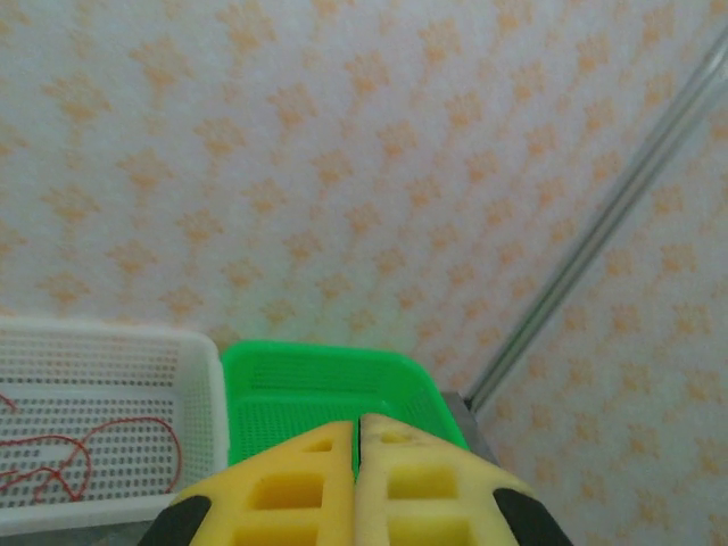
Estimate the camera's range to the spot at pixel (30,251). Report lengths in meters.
0.531m
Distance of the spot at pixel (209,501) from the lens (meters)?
0.061m
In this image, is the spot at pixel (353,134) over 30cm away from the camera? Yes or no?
Yes
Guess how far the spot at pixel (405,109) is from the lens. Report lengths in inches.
22.2in
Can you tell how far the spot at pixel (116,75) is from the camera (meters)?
0.452m
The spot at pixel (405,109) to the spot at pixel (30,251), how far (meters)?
0.489m
